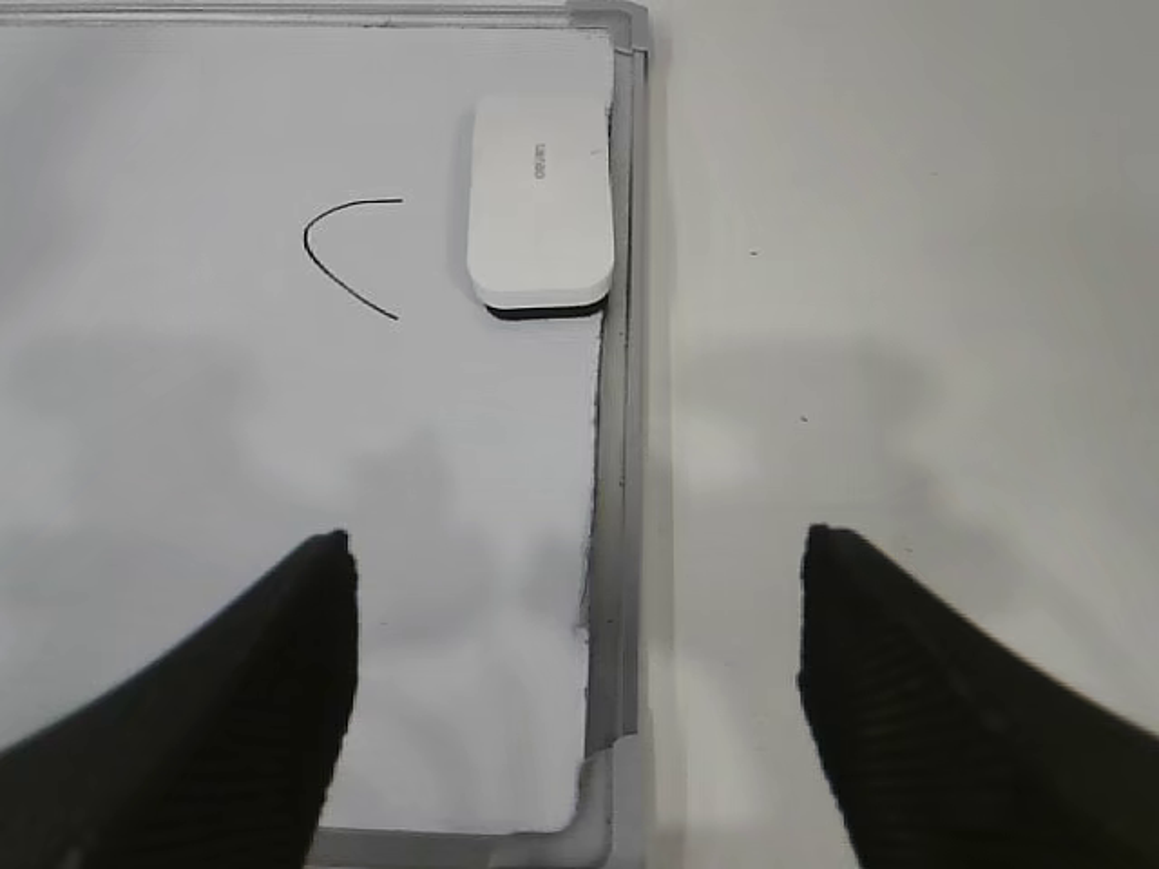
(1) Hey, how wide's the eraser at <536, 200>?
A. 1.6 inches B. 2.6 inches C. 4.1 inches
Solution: B
